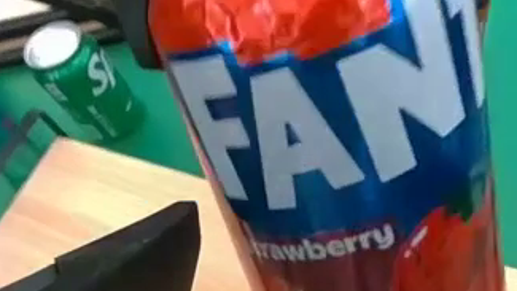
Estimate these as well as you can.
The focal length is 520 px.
Which one's nearer to the gripper jaws — the red can @ 314,11 or the green can @ 77,75?
Answer:
The red can.
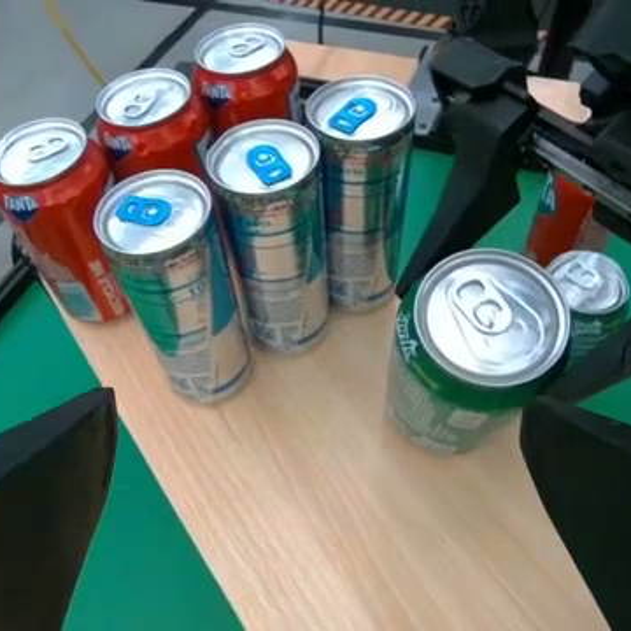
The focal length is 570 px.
Which one's nearer to the gripper jaws — the green soda can @ 589,277 or the silver-topped can @ 156,219?
Answer:
The silver-topped can.
